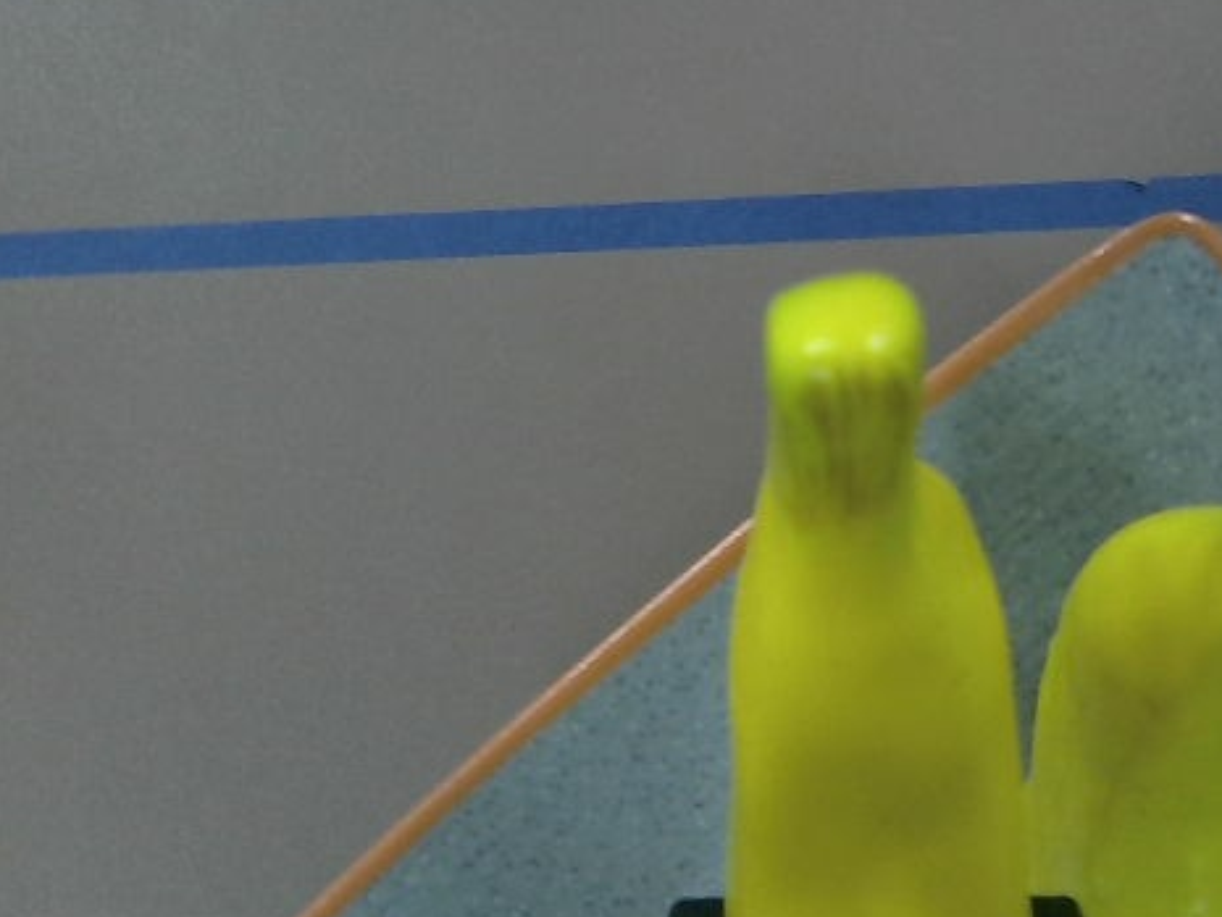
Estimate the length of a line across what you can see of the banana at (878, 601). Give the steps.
Real size ≈ 3.2 cm
Endpoints: (737, 601), (997, 601)
Size in pixels = 997 - 737 = 260 px
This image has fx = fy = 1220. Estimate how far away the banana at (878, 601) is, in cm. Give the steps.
Distance from the camera = focal length × real size / size in pixels = 1220 × 3.2 / 260 = 15.0 cm
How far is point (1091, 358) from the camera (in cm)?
18.4
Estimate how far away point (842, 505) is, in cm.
14.4
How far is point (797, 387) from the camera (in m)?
0.141
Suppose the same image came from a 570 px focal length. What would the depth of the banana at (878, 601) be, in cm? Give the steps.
Distance from the camera = focal length × real size / size in pixels = 570 × 3.2 / 260 = 7.0 cm
